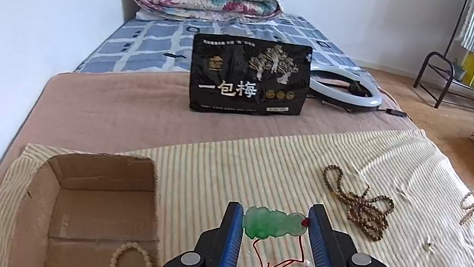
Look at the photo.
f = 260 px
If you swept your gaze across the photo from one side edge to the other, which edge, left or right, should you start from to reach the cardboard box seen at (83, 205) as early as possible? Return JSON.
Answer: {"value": "left"}
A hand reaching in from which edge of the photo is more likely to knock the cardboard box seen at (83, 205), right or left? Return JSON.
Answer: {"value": "left"}
